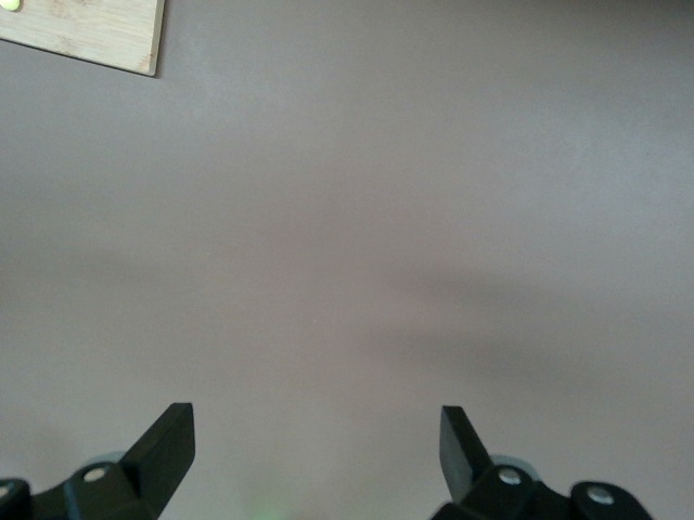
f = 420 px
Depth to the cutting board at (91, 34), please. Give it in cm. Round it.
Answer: 49 centimetres
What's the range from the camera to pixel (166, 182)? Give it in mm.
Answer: 535 millimetres
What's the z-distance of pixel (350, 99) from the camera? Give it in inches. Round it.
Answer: 20 inches
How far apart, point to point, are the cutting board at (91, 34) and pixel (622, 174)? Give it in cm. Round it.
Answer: 67 centimetres
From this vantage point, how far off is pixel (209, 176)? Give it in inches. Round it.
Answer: 21 inches
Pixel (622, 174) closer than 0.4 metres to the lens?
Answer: no
